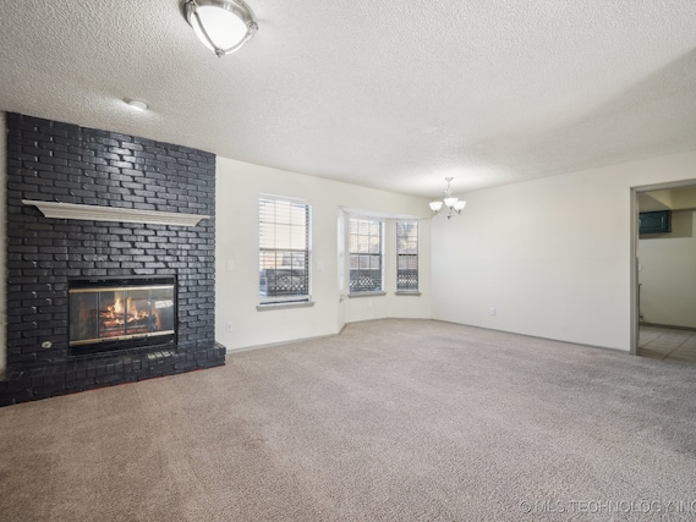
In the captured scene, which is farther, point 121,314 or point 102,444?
point 121,314

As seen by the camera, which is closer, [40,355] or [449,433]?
[449,433]

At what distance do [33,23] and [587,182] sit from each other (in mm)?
6104

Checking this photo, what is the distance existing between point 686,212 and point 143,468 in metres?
8.97

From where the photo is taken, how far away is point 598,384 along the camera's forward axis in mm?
3289

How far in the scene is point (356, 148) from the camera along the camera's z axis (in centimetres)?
397

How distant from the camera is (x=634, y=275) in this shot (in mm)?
4382

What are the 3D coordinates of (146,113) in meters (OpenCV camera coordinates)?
(-1.90, -1.39, 3.09)

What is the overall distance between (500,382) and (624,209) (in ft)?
10.4

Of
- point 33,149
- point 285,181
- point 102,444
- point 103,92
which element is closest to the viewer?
point 102,444

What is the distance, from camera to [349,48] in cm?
212

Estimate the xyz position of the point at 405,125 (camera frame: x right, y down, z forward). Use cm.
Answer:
(58, -136, 329)

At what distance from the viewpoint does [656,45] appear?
2.07 m

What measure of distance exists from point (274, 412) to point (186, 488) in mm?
935

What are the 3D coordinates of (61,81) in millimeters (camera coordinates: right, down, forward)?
(-2214, -1393, 2551)

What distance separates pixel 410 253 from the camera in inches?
283

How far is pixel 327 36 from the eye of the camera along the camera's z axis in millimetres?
2014

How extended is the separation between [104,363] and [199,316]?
3.46 feet

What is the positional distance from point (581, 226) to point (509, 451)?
4.09 metres

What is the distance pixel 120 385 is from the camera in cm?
328

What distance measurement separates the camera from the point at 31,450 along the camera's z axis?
2.14 meters

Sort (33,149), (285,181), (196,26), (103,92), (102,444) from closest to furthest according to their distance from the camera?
(196,26) → (102,444) → (103,92) → (33,149) → (285,181)
